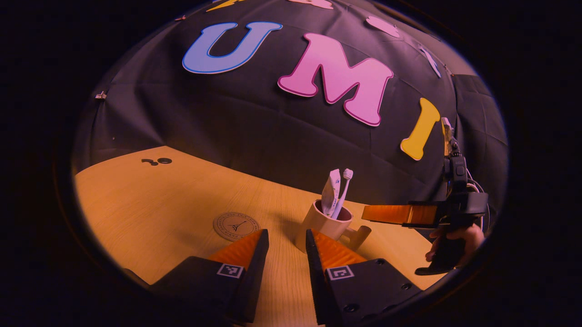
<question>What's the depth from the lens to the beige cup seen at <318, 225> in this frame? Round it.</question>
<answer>20 centimeters</answer>
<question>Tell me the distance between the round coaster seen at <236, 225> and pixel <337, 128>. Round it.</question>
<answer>40 centimeters</answer>
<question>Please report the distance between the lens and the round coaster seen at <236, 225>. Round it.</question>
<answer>23 centimeters</answer>
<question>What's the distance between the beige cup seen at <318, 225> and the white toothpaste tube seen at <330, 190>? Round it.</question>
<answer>6 centimeters</answer>
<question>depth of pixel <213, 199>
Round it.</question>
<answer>28 centimeters</answer>
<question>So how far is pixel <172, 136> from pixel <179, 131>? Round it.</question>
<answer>5 centimeters</answer>
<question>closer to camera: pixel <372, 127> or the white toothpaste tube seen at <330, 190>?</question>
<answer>the white toothpaste tube seen at <330, 190></answer>
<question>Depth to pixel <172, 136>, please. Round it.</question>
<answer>42 centimeters</answer>
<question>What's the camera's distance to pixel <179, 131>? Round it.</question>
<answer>41 centimeters</answer>
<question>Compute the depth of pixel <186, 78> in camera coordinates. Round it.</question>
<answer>31 centimeters</answer>
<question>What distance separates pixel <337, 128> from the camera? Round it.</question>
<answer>42 centimeters</answer>
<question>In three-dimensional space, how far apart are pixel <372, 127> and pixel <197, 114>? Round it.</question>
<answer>59 centimeters</answer>
